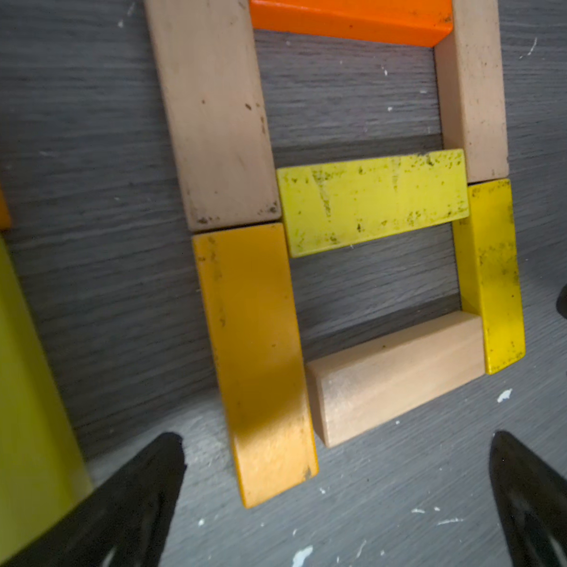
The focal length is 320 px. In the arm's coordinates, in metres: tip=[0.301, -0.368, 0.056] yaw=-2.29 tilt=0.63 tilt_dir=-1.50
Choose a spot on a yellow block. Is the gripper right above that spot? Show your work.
Yellow block: at (242, 258)
Going straight down, the gripper lands at: (299, 418)
Gap right in the image: about -0.020 m
Gap up in the image: about 0.054 m
Image right, in the arm's axes = (cos(yaw), sin(yaw)) = (cos(-2.29), sin(-2.29)) = (-0.659, -0.752)
Image up, in the arm's axes = (-sin(yaw), cos(yaw)) = (0.752, -0.659)
Move = gap right * image right + gap up * image up = -0.020 * (-0.659, -0.752) + 0.054 * (0.752, -0.659) = (0.054, -0.021) m
Goal = tip + move = (0.301, -0.368) + (0.054, -0.021) = (0.355, -0.389) m
Length of the move = sqrt(0.054^2 + (-0.021)^2) = 0.058 m
Lined up (within 0.02 m)? 0.058 >= 0.02, so no
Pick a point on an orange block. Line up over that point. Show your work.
Orange block: at (409, 22)
Going straight down, the gripper lands at: (299, 418)
Gap right in the image: about 0.047 m
Gap up in the image: about 0.144 m
Image right, in the arm's axes = (cos(yaw), sin(yaw)) = (cos(-2.29), sin(-2.29)) = (-0.659, -0.752)
Image up, in the arm's axes = (-sin(yaw), cos(yaw)) = (0.752, -0.659)
Move = gap right * image right + gap up * image up = 0.047 * (-0.659, -0.752) + 0.144 * (0.752, -0.659) = (0.077, -0.130) m
Goal = tip + move = (0.301, -0.368) + (0.077, -0.130) = (0.378, -0.498) m
Length of the move = sqrt(0.077^2 + (-0.130)^2) = 0.151 m
Lined up already (within 0.02 m)? 0.151 >= 0.02, so no
